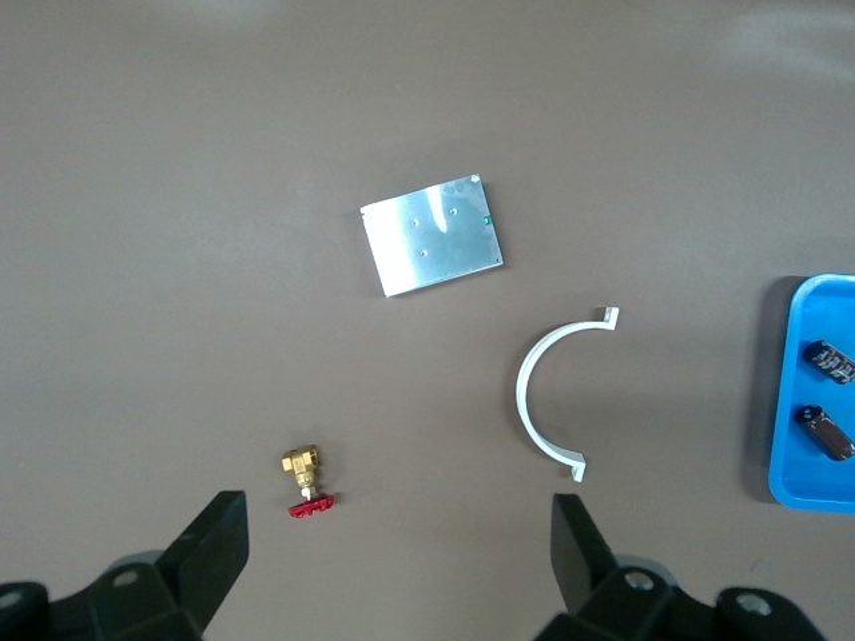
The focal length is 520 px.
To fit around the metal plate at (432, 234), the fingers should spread 128 mm.
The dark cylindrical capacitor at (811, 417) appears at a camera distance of 566 mm.
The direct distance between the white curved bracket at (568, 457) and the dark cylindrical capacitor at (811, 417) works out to 271 mm.
